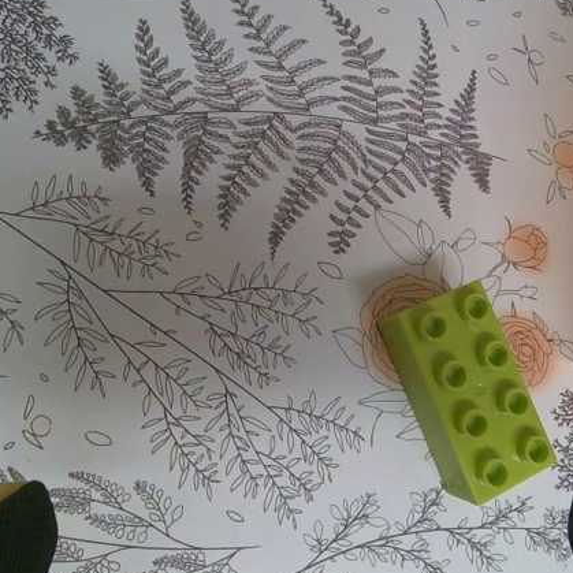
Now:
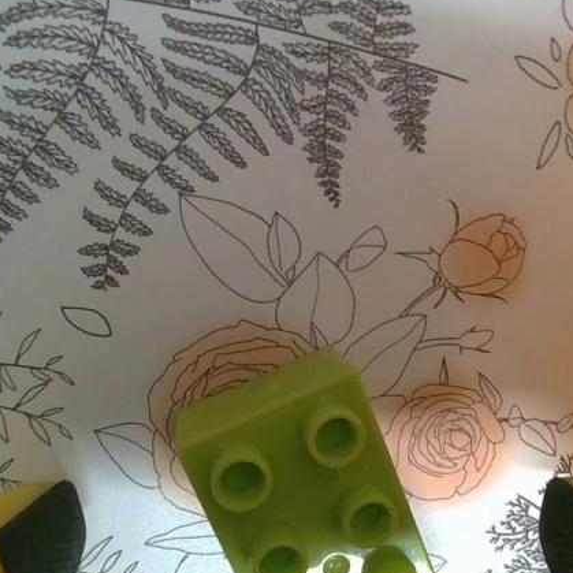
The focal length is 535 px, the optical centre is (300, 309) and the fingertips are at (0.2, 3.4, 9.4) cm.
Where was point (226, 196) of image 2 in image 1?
[396, 210]
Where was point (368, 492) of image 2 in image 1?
[494, 339]
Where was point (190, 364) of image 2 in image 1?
[381, 296]
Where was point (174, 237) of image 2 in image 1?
[372, 229]
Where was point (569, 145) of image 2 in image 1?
[561, 192]
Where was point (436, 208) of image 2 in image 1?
[499, 221]
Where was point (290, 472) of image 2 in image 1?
[456, 325]
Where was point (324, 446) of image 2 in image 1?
[472, 311]
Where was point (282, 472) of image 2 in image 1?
[450, 328]
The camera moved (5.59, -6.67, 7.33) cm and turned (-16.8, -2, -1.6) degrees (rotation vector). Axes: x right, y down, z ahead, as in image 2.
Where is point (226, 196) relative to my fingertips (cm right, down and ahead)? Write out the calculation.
In image 1: (396, 210)
Lens distortion: small
Without the rotation = (396, 210) rotated by (16.8, 2, 1.6) degrees = (432, 35)
Disparity in x = 432 - 226 = 206 px
Pixels from centre = 432 - 300 = 132 px
Depth = (focal length * move right - pixels from centre * move ahead) / disparity = (535 * 5.59 - 132 * 7.33) / 206 = (2990.65 - 967.56) / 206 = 2023.09 / 206 = 9.8 cm
Right of the camera = (x - centre x) * depth / focal length = (226 - 300) * 9.8 / 535 = -1.4 cm
Down from the camera = (y - centre y) * depth / focal length = (196 - 309) * 9.8 / 535 = -2.1 cm
From the fingertips = (right, down, depth) - fingertips = (-1.4, -2.1, 9.8) - (0.2, 3.4, 9.4) = (-1.6, -5.5, 0.4) cm
Between the fingers? no
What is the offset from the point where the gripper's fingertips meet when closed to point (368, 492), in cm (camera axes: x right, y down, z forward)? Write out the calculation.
In image 1: (494, 339)
Lens distortion: small
Without the rotation = (494, 339) rotated by (16.8, 2, 1.6) degrees = (522, 185)
Disparity in y = 185 - 492 = -307 px
Pixels from centre = 185 - 309 = -124 px
Depth = (focal length * move down - pixels from centre * move ahead) / disparity = (535 * (-6.67) - (-124) * 7.33) / (-307) = (-3568.45 - (-908.92)) / (-307) = -2659.53 / (-307) = 8.7 cm
Right of the camera = (x - centre x) * depth / focal length = (368 - 300) * 8.7 / 535 = 1.1 cm
Down from the camera = (y - centre y) * depth / focal length = (492 - 309) * 8.7 / 535 = 3.0 cm
From the fingertips = (right, down, depth) - fingertips = (1.1, 3.0, 8.7) - (0.2, 3.4, 9.4) = (0.9, -0.4, -0.7) cm
Between the fingers? yes
